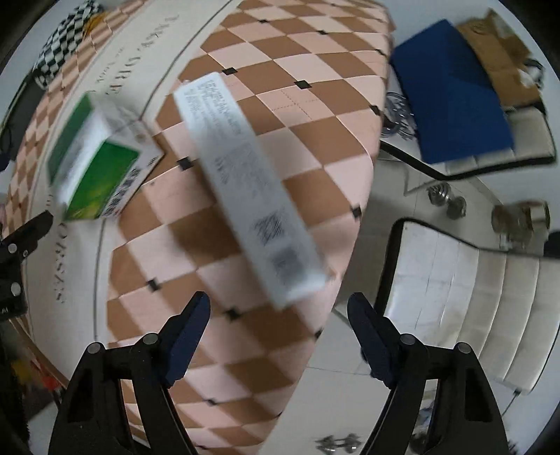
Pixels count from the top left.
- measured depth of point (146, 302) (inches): 6.9
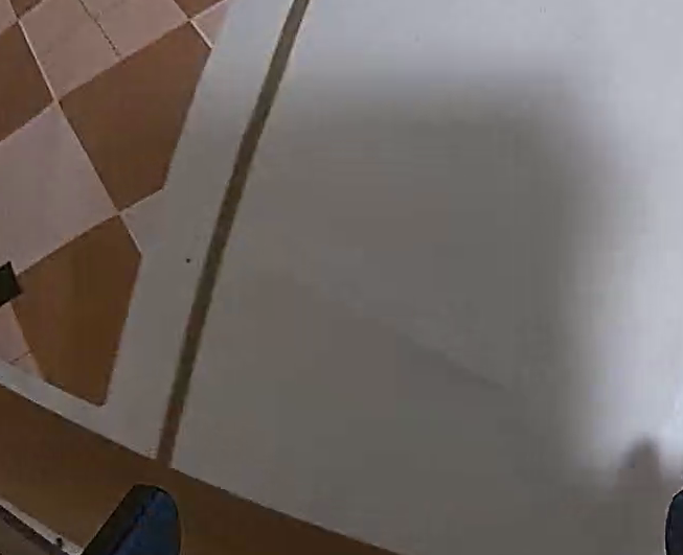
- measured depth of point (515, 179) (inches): 5.3
